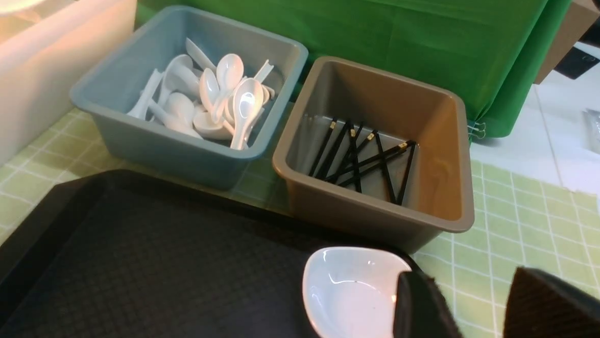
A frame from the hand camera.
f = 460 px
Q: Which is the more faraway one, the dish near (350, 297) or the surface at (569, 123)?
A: Farther: the surface at (569, 123)
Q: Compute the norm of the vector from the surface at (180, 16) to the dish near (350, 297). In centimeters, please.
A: ~47.6cm
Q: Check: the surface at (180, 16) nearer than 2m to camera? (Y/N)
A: Y
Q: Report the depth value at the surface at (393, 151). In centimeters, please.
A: I'd estimate 70.4cm.
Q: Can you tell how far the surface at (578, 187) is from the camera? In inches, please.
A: Looks like 28.9in.
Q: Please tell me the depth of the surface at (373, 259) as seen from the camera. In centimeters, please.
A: Somewhere near 49.7cm.
